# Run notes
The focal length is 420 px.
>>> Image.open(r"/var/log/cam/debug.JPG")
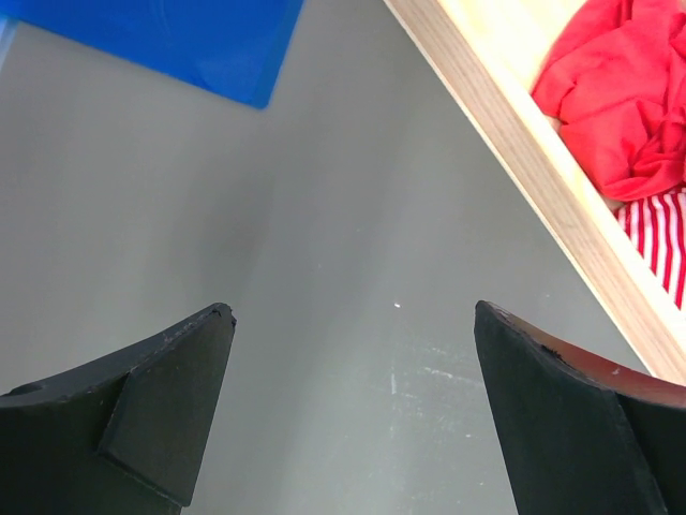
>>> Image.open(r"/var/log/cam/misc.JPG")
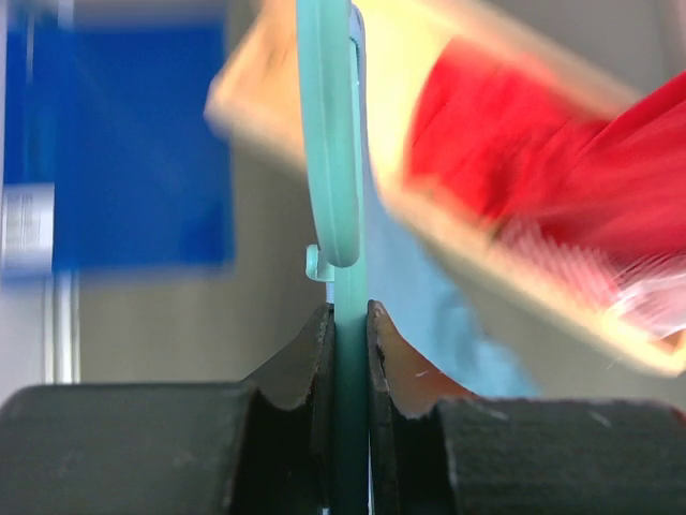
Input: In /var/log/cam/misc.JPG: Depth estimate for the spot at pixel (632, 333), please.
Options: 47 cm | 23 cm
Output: 47 cm
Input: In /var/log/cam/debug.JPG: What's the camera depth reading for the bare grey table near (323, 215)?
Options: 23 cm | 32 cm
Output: 32 cm
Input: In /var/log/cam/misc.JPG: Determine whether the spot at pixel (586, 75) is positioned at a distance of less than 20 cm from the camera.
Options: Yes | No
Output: No
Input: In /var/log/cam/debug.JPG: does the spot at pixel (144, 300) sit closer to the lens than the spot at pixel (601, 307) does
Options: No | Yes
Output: Yes
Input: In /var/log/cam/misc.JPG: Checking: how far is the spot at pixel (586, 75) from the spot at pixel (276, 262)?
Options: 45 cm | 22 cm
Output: 45 cm
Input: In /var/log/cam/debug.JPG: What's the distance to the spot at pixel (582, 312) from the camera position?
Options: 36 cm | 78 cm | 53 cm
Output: 36 cm
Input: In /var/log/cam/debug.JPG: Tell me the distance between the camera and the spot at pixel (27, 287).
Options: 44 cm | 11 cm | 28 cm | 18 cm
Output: 28 cm
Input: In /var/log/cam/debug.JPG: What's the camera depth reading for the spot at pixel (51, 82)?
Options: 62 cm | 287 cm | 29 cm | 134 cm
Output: 29 cm
